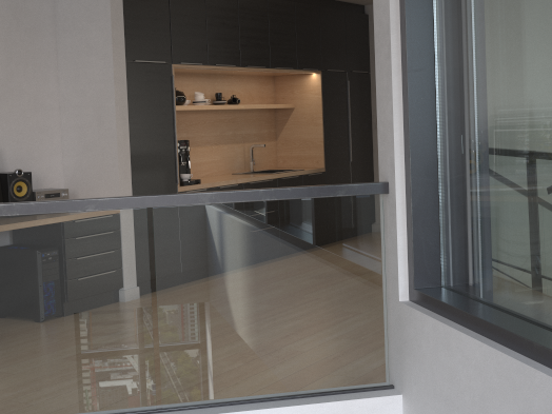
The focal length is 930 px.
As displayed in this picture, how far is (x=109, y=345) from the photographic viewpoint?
12.5 ft

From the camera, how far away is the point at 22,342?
12.2 feet

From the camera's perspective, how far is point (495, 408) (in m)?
3.15

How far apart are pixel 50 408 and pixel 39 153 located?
3.95m

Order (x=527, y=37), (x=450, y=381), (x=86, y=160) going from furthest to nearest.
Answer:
(x=86, y=160), (x=450, y=381), (x=527, y=37)

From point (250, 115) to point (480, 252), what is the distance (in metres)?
6.59

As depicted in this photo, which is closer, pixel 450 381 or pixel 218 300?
pixel 450 381

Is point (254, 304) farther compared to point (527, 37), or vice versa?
point (254, 304)

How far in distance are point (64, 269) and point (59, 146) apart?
4015mm

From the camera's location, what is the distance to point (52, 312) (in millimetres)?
3739

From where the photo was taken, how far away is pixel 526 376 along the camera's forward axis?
2924 millimetres

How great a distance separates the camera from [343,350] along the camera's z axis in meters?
4.04

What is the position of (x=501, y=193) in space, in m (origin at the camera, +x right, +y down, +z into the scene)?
(0.81, -0.05, 3.37)

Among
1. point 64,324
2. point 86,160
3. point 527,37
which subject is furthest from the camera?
point 86,160

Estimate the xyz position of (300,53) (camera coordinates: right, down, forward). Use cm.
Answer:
(26, -160, 969)

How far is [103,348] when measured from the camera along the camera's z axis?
12.5 feet

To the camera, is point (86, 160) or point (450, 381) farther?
point (86, 160)

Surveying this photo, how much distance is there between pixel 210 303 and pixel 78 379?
0.61 metres

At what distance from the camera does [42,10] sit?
7382 millimetres

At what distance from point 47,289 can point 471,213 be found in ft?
5.56

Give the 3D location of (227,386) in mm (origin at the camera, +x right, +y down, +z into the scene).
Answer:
(-206, 749, 3932)

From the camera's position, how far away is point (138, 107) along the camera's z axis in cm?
750

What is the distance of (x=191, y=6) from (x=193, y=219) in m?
4.61
